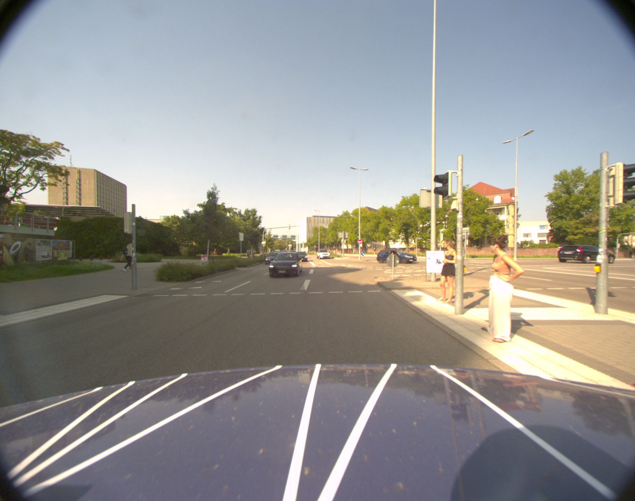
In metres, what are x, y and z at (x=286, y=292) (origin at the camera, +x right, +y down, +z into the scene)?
(-1.30, 1.57, 8.88)

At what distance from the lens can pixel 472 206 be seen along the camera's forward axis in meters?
57.1

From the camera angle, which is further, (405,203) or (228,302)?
(405,203)

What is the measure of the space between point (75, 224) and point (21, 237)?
21.5m

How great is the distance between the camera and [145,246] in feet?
104

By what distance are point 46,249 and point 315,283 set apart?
16.7m

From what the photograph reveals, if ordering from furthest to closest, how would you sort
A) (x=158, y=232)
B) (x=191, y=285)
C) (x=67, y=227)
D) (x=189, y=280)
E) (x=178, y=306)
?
(x=158, y=232) > (x=67, y=227) > (x=189, y=280) > (x=191, y=285) > (x=178, y=306)

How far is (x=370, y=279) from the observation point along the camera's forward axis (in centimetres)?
1183

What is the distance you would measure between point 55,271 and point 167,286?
7.89 metres

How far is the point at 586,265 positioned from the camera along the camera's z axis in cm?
1851

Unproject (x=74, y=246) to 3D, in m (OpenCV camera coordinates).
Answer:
(-17.49, -0.46, 15.94)

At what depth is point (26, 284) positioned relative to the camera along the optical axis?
32.7 ft

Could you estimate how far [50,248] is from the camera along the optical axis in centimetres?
1381

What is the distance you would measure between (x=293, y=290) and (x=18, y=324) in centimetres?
739

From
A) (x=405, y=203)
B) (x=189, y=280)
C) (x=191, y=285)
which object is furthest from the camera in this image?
(x=405, y=203)

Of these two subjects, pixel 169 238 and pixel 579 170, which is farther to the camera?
pixel 579 170

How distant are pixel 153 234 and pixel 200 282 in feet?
94.7

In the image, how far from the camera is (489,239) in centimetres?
6757

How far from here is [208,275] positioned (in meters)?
13.6

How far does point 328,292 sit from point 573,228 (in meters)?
75.3

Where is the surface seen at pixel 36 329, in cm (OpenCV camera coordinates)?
(-648, 176, 512)

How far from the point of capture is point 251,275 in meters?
15.1

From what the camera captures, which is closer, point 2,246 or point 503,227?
point 2,246
